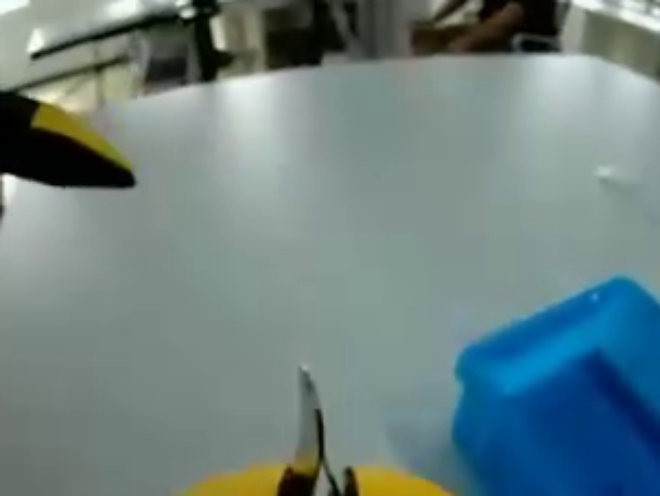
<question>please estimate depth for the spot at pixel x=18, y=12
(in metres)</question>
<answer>2.735m</answer>
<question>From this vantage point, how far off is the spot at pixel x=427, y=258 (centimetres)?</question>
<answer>31.8cm</answer>
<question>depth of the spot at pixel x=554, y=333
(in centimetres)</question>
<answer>20.5cm</answer>
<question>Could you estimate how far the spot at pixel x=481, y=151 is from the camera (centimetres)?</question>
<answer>45.7cm</answer>
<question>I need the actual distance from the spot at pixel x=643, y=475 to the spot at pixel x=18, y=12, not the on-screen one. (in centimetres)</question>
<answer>419.8cm</answer>
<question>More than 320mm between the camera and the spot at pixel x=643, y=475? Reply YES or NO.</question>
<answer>NO</answer>
